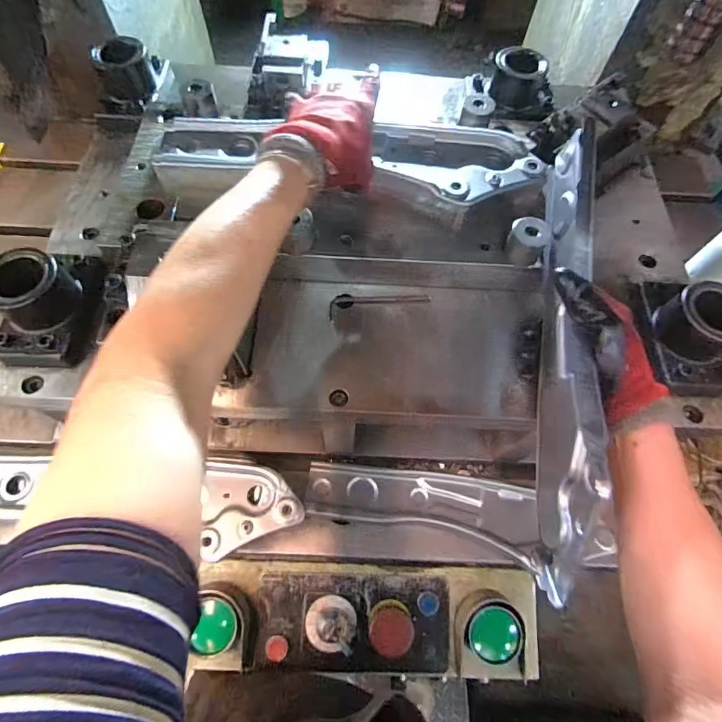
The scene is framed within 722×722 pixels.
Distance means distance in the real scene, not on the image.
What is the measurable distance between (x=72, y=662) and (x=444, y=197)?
47.7cm

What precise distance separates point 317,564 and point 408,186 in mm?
501

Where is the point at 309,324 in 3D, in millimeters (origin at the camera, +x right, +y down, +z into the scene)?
(-58, -42, 482)

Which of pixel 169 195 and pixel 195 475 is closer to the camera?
pixel 195 475

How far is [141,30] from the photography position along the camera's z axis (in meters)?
0.86

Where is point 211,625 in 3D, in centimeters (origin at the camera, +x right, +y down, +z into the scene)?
(-21.2, 37.4, 60.7)

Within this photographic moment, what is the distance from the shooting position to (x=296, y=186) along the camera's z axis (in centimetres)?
33.6

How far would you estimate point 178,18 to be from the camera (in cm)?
103.1

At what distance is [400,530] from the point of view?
2.003ft

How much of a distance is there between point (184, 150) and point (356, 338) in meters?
0.30

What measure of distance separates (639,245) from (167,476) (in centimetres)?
60.1

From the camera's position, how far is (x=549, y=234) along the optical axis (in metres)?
0.45

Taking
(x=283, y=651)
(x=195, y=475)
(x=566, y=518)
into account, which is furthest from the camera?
(x=283, y=651)

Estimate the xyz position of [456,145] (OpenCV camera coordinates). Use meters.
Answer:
(0.114, -0.258, 0.514)

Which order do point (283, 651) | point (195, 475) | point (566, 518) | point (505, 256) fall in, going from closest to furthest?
point (195, 475) → point (566, 518) → point (505, 256) → point (283, 651)

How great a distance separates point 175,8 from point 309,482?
1.13m

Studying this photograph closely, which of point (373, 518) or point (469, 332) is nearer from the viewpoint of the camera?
point (469, 332)

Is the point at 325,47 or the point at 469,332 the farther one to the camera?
the point at 325,47

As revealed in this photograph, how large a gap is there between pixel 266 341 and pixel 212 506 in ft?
0.72

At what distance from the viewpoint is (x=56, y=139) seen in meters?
0.82

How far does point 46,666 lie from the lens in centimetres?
15.5

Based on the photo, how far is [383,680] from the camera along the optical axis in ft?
2.00

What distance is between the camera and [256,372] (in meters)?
0.46
